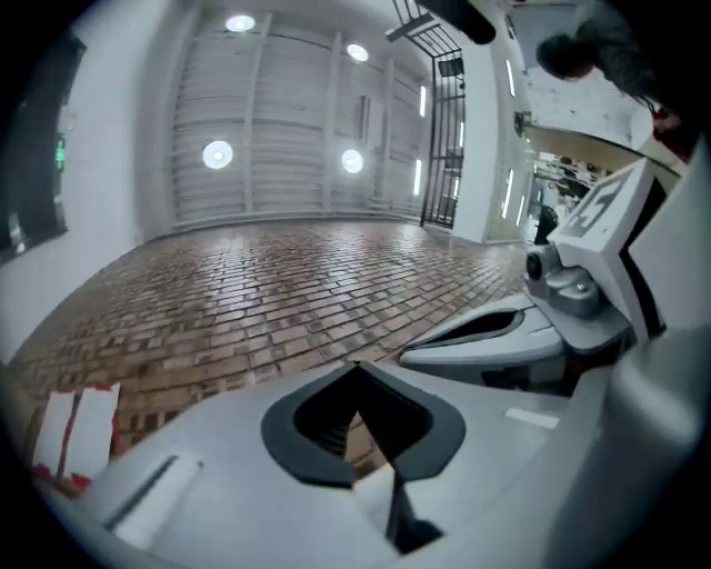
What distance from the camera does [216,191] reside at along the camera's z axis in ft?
8.009

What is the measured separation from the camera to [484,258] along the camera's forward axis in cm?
178.0

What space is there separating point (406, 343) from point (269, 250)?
126.9 centimetres

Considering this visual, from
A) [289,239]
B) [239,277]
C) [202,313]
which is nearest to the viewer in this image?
[202,313]

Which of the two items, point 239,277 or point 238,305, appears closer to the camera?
point 238,305

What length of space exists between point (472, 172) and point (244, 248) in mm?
3880

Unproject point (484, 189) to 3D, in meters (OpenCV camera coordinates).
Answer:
(2.378, -1.716, 2.412)

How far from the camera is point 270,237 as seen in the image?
5.634ft

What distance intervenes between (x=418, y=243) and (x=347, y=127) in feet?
12.001

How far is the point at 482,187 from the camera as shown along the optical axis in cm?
243.2

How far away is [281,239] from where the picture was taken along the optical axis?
5.438 feet

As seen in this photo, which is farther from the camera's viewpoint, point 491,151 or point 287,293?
point 491,151

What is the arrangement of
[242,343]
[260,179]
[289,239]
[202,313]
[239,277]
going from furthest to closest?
1. [260,179]
2. [289,239]
3. [239,277]
4. [202,313]
5. [242,343]

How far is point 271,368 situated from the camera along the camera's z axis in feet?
1.255

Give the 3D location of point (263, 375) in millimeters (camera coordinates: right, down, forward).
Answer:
(-233, 235, 362)

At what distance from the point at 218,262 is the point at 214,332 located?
785mm

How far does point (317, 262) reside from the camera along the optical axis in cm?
109.9

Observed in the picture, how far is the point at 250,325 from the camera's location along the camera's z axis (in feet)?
1.680

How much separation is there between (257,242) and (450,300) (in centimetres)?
169.0

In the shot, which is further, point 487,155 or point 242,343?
point 487,155

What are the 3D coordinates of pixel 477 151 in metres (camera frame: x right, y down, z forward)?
(2.285, -2.470, 2.270)

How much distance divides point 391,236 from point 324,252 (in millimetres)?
1241

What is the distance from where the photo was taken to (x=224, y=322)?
1.639 ft
